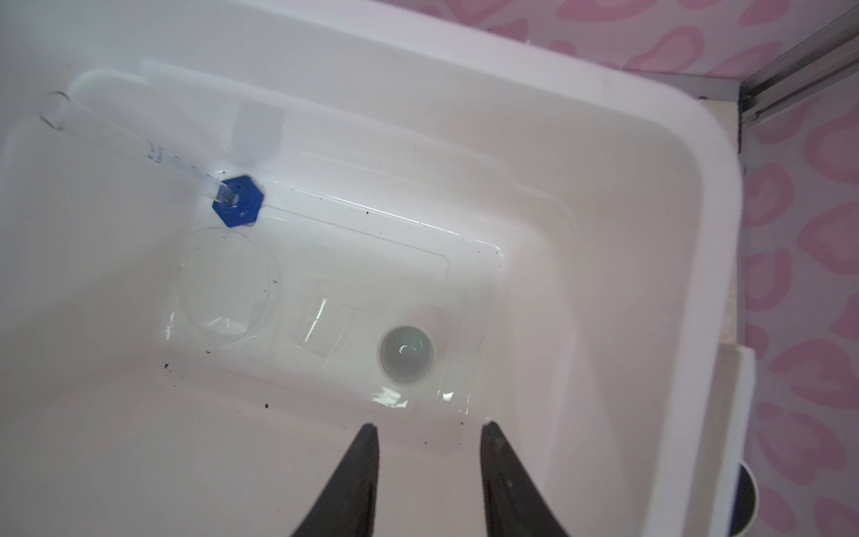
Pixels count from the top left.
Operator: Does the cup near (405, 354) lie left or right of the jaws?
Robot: Left
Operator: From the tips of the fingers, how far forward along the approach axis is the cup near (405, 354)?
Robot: ~140 mm
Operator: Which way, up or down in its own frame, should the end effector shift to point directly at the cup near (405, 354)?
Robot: Down
